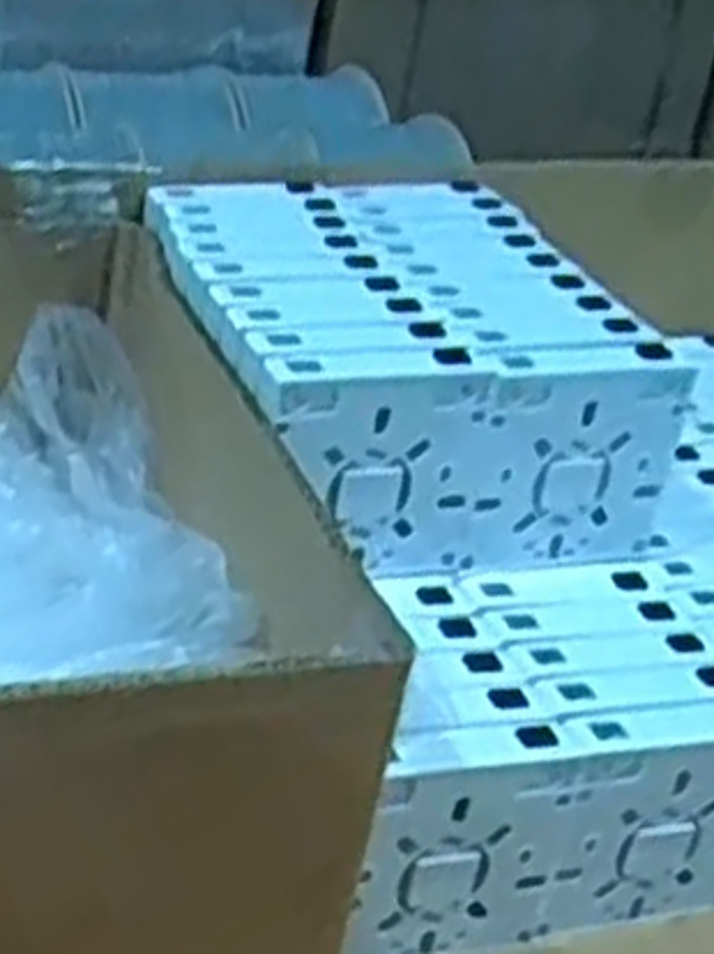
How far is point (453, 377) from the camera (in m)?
0.613
